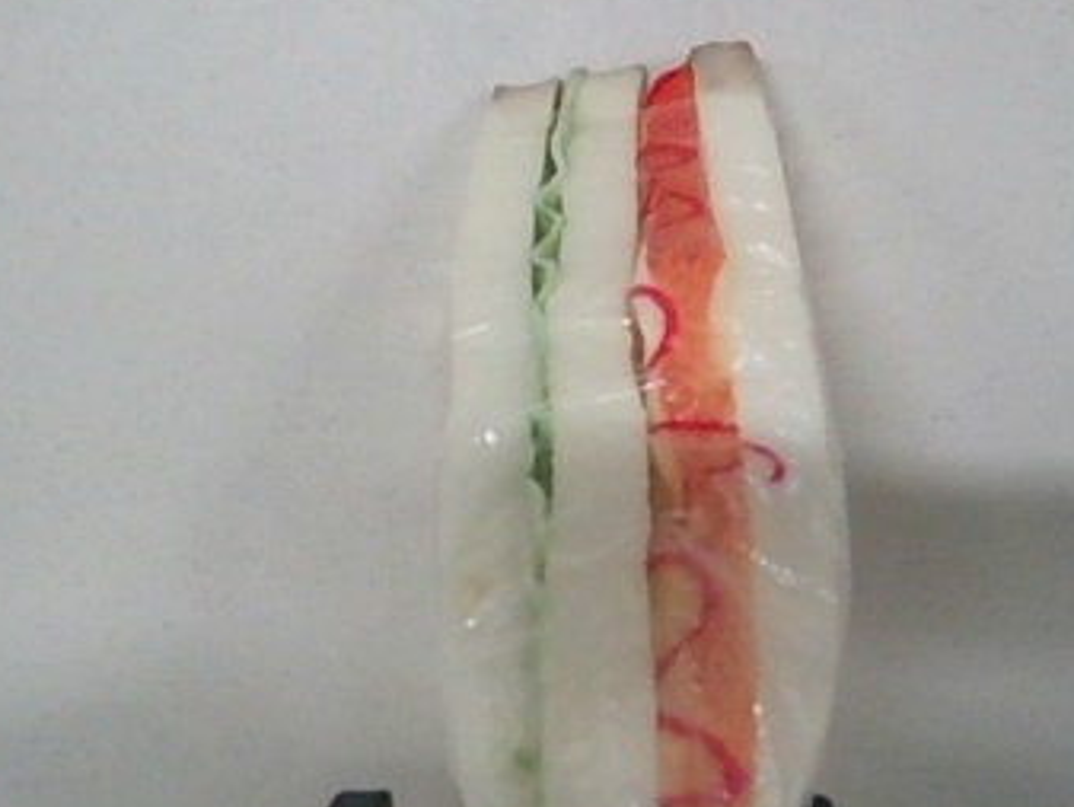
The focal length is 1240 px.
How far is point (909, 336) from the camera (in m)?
0.222
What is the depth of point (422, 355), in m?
0.224
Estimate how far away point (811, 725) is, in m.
0.141
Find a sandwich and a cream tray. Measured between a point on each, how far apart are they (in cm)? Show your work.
Sandwich: pixel (642, 534), depth ≈ 14.6 cm
Cream tray: pixel (36, 310), depth ≈ 22.3 cm
Offset across the image ≈ 11.8 cm
Depth offset = 22.3 − 14.6 = 7.7 cm
Total distance = √(offset across the image² + depth offset²) = √(11.8² + 7.7²) = 14.1 cm
